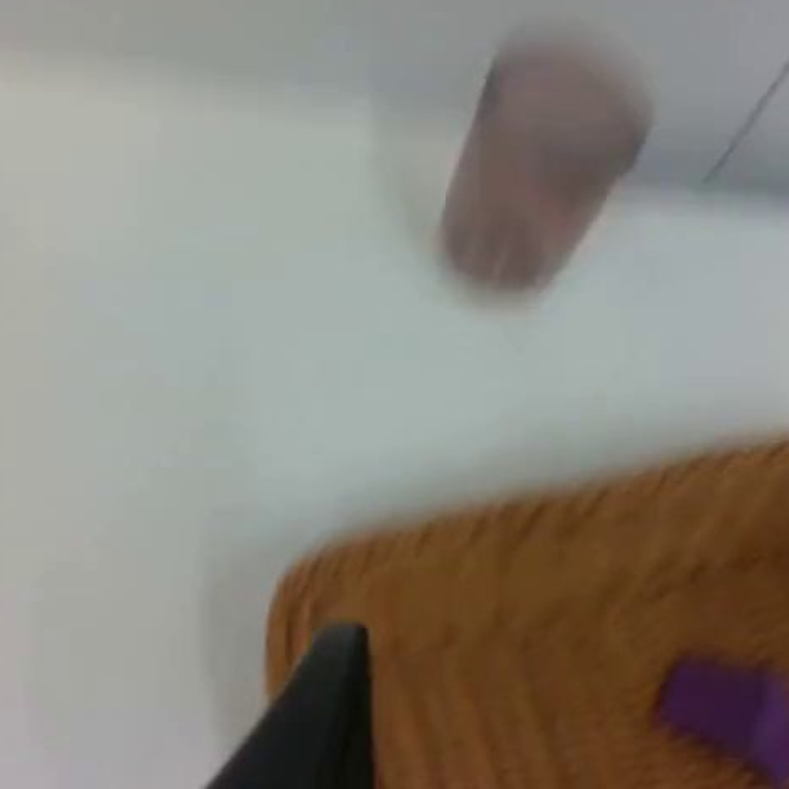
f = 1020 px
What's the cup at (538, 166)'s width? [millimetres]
The cup at (538, 166): about 69 mm.

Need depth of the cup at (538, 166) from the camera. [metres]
It's roughly 0.436 m from the lens.

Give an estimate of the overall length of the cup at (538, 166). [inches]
Best guess, 4.7 in.

